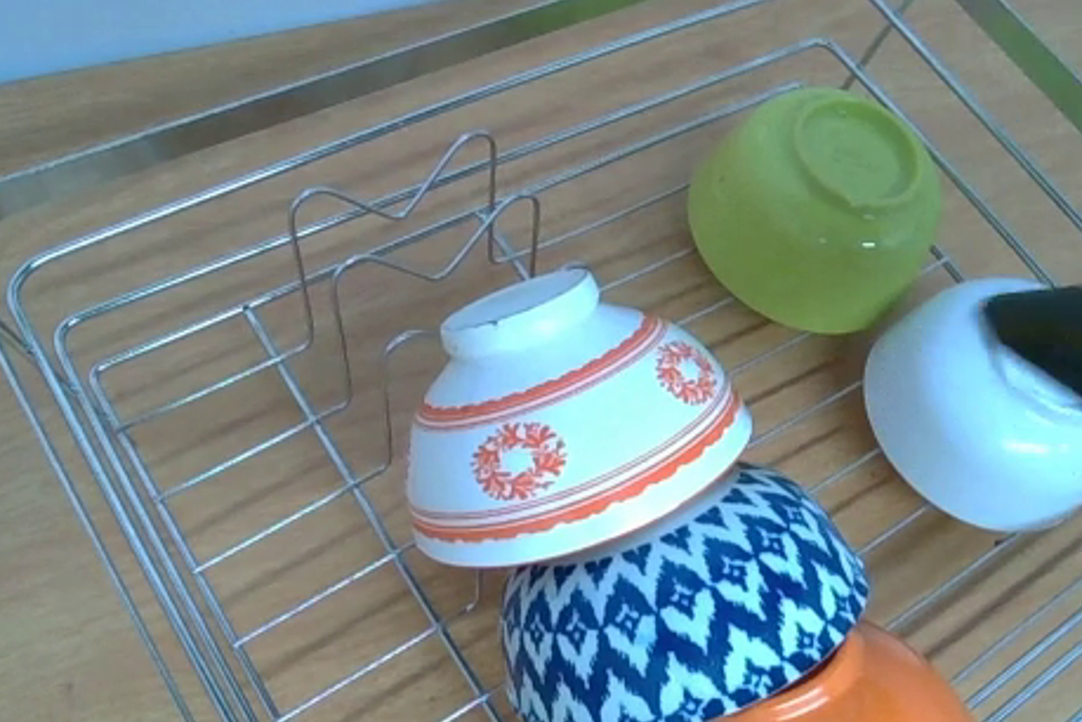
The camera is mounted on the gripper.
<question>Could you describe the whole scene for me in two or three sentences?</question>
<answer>A silver wire rack sits on a wood-grain surface and holds several upside-down bowls. A green bowl is near the top right and a plain white one is at the right edge, partly covered by something black. Near the middle, a white bowl with orange wreaths leans on a blue-and-white patterned bowl, with an orange one below at the bottom edge.</answer>
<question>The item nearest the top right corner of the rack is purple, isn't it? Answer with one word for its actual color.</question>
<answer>Green</answer>
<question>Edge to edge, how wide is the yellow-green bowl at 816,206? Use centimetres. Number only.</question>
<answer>10.1</answer>
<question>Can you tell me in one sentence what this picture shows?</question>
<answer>It shows several colorful bowls turned upside down on a metal wire rack over a wood-grain surface.</answer>
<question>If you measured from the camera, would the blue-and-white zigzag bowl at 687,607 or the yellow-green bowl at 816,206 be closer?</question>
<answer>blue-and-white zigzag bowl</answer>
